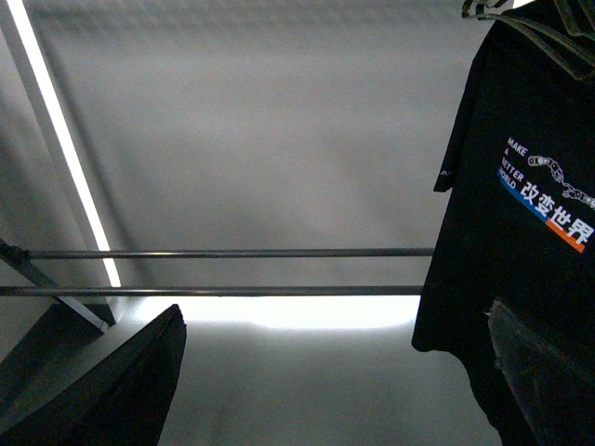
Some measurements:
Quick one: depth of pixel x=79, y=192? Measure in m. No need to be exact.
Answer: about 1.40 metres
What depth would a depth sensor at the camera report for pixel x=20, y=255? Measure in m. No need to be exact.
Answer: about 1.14 metres
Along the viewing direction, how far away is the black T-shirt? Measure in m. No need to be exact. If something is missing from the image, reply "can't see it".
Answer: about 0.60 metres
